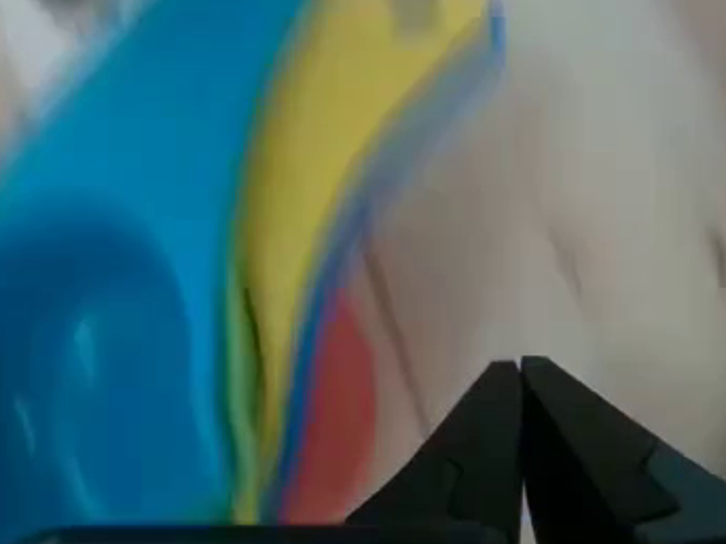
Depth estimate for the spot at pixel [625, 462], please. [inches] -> 2.6 inches or so.
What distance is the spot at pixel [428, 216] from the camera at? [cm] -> About 17.2 centimeters.
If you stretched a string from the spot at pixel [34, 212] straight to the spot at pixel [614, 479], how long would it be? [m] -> It's about 0.100 meters.
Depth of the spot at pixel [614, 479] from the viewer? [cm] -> Its depth is about 6.4 centimeters.
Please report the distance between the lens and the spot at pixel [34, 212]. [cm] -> 12.0 centimeters.
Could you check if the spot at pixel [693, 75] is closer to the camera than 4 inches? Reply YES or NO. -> NO
